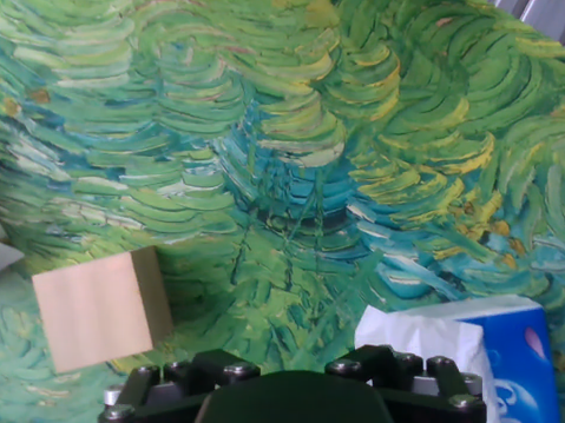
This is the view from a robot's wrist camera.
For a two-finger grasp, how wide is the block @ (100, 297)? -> Roughly 0.073m.
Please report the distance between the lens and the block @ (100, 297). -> Roughly 0.309m.
